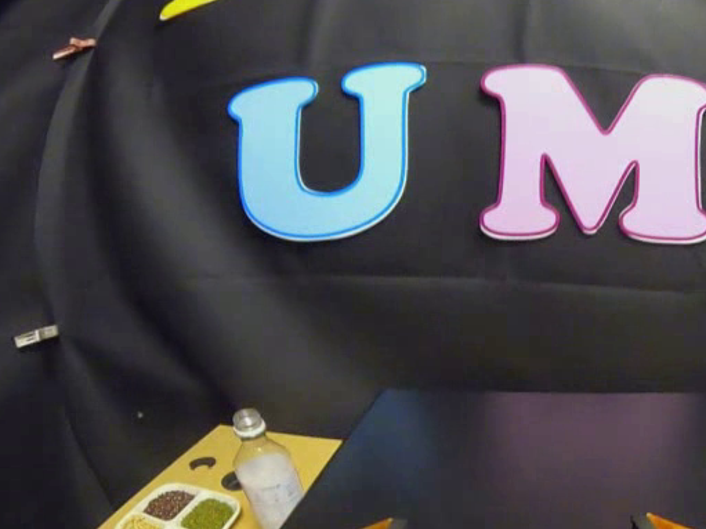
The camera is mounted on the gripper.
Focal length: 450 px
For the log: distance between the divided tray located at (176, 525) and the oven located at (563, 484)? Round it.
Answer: 47cm
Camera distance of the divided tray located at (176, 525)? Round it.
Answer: 43cm
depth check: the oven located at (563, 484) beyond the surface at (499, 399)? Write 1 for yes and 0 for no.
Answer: 0
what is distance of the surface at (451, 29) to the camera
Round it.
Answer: 63cm
